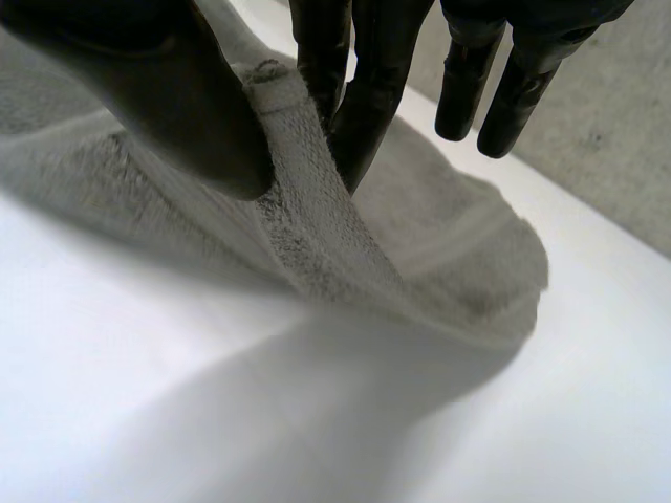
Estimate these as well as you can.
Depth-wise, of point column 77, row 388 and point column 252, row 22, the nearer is point column 77, row 388.
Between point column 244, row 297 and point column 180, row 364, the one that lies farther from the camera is point column 244, row 297.
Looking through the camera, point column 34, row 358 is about 171 mm away.
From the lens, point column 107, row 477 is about 150 mm away.
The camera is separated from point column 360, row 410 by 200 mm.
